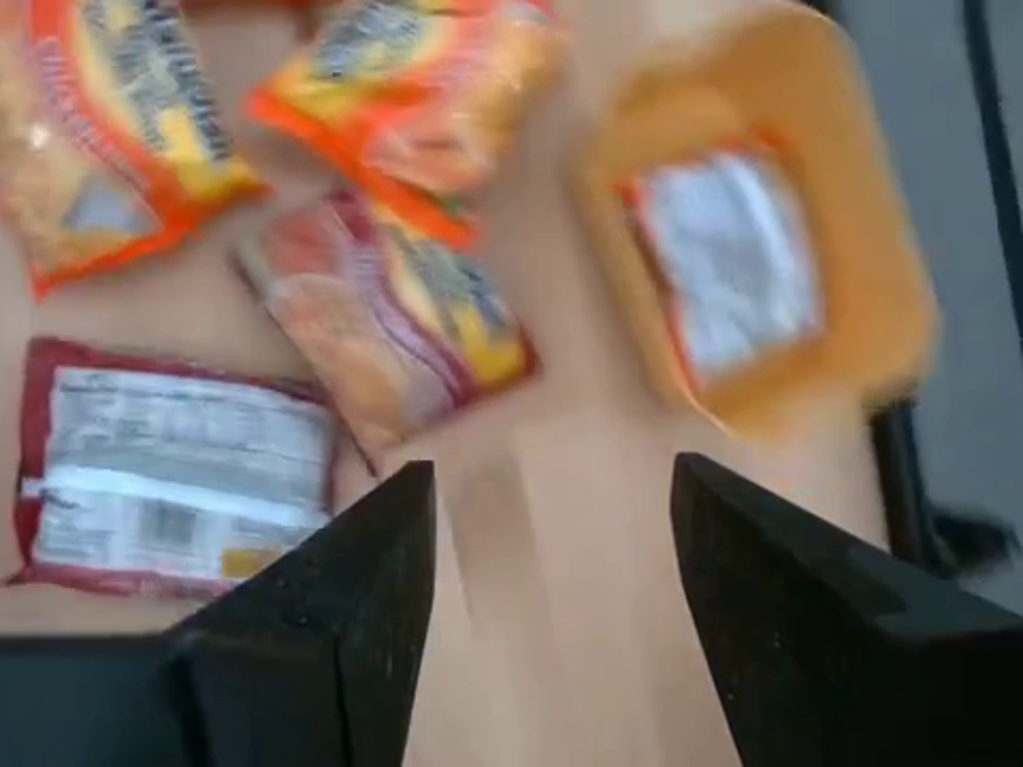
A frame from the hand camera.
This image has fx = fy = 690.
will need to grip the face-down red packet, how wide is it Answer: approximately 141mm
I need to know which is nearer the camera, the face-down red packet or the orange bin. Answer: the face-down red packet
